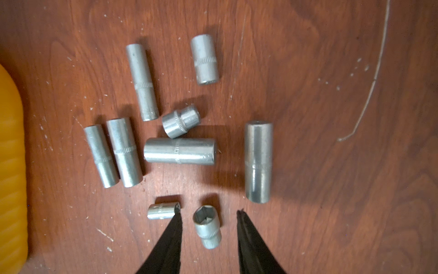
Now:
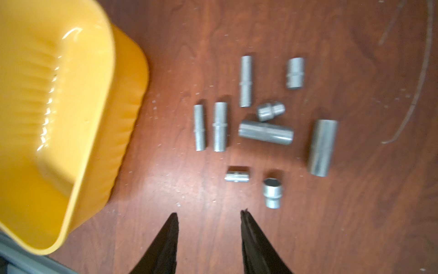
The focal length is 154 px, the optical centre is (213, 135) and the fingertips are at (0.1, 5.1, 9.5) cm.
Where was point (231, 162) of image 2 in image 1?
[157, 192]
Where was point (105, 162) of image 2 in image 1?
out of view
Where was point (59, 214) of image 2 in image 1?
out of view
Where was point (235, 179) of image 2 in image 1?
[159, 216]
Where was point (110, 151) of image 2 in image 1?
out of view
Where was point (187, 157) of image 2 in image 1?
[103, 193]
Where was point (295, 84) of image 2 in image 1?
[207, 76]
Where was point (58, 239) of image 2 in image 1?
out of view
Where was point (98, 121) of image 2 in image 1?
out of view
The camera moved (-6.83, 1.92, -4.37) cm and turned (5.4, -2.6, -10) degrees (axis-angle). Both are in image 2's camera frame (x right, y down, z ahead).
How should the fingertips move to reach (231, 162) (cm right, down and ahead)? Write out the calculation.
In image 1: (157, 192)
Lens distortion: small
Corrected for the turn = (157, 192) rotated by (-5.4, 2.6, 10) degrees = (152, 198)
Parallax in x = 152 - 231 = -79 px
Pixels from centre = 152 - 213 = -61 px
Depth = (focal length * move right - pixels from centre * move ahead) / parallax = (154 * (-6.83) - (-61) * (-4.37)) / (-79) = (-1051.82 - 266.57) / (-79) = -1318.39 / (-79) = 16.7 cm
Right of the camera = (x - centre x) * depth / focal length = (231 - 213) * 16.7 / 154 = 2.0 cm
Down from the camera = (y - centre y) * depth / focal length = (162 - 135) * 16.7 / 154 = 2.9 cm
Offset = (right, down, depth) - fingertips = (2.0, 2.9, 16.7) - (0.1, 5.1, 9.5) = (1.9, -2.2, 7.2) cm
Would closing now pinch that exact spot? no
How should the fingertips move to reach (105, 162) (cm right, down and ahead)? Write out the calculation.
In image 1: out of view, so can't triangulate
Depth ≈ 16.2 cm
Right of the camera ≈ -11.3 cm
Down from the camera ≈ 2.7 cm
Offset = (right, down, depth) - fingertips = (-11.3, 2.7, 16.2) - (0.1, 5.1, 9.5) = (-11.4, -2.4, 6.7) cm
Would closing now pinch that exact spot? no
